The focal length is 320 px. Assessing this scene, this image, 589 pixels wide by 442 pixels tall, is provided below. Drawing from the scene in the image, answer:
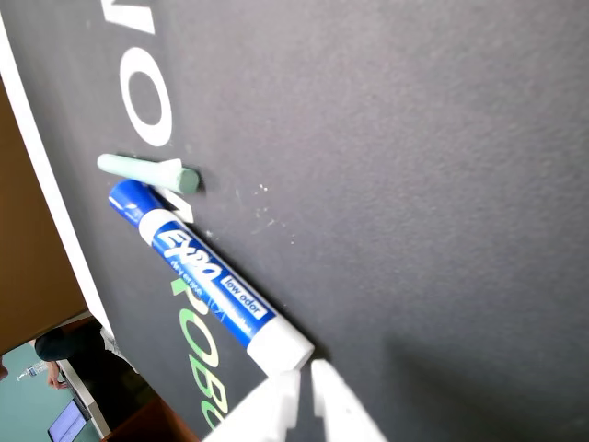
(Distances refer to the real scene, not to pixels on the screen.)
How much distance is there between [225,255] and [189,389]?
164 mm

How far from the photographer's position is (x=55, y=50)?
179mm

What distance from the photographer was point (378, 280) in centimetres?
8.8

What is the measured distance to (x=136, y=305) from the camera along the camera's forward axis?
256mm

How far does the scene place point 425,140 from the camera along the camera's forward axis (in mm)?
67

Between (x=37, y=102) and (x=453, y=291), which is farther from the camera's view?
(x=37, y=102)

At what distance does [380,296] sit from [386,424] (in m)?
0.050

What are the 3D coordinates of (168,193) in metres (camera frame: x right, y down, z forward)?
(-0.058, -0.015, 0.151)

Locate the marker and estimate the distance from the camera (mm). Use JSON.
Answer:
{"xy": [207, 277], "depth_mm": 124}

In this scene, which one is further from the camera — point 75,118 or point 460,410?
point 75,118

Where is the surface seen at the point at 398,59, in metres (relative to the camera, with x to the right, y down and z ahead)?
(0.021, -0.034, 0.065)

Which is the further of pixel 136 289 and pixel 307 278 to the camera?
pixel 136 289

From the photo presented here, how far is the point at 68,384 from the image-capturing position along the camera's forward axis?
1499 millimetres

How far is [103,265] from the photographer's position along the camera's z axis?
276 millimetres

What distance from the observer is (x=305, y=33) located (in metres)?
0.076

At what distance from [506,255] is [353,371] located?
6.6 cm

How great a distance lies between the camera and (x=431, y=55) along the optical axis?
0.200ft

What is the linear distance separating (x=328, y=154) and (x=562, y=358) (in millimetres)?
68
